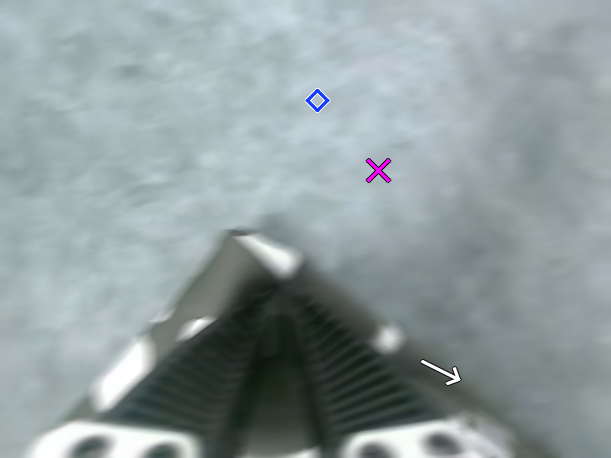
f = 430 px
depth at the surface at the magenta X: 13 centimeters
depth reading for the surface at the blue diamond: 13 centimeters
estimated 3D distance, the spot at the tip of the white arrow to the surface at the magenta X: 7 centimeters
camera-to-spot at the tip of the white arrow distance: 14 centimeters
